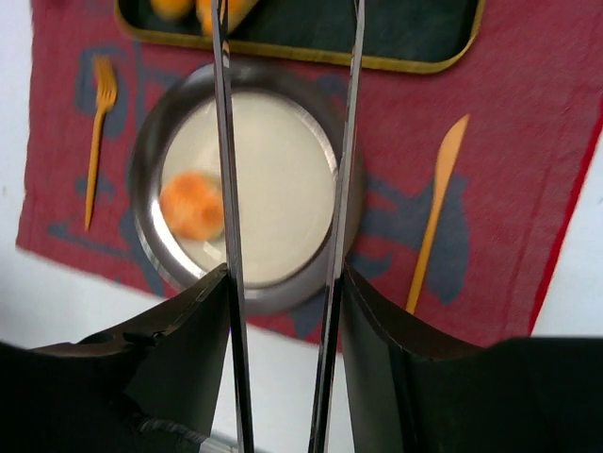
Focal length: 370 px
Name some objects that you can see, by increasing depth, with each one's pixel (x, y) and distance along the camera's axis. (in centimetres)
1. red placemat: [530, 83], 27.7 cm
2. dark green tray: [408, 36], 29.3 cm
3. orange knife: [448, 153], 29.9 cm
4. orange round food: [191, 206], 32.0 cm
5. silver metal bowl: [155, 136], 34.6 cm
6. orange fork: [106, 83], 37.2 cm

